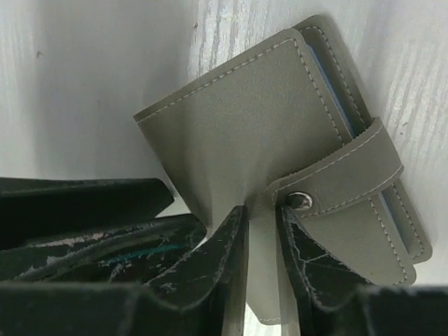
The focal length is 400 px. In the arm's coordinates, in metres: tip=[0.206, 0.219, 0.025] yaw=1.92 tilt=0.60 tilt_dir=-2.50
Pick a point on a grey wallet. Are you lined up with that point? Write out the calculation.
Grey wallet: pixel (265, 135)
Going straight down, the gripper lands at: (263, 207)
Gap right in the picture ≈ 0.001 m
Gap up in the picture ≈ 0.028 m
Picture right, in the arm's axes = (cos(yaw), sin(yaw)) = (cos(1.92), sin(1.92)) = (-0.342, 0.940)
Picture up, in the arm's axes = (-sin(yaw), cos(yaw)) = (-0.940, -0.342)
Move = gap right × picture right + gap up × picture up = 0.001 × (-0.342, 0.940) + 0.028 × (-0.940, -0.342) = (-0.027, -0.009) m
Target = tip + move = (0.206, 0.219) + (-0.027, -0.009) = (0.179, 0.210) m
Length of the move = √((-0.027)² + (-0.009)²) = 0.028 m
Lined up (within 0.02 m)? 0.028 ≥ 0.02, so no
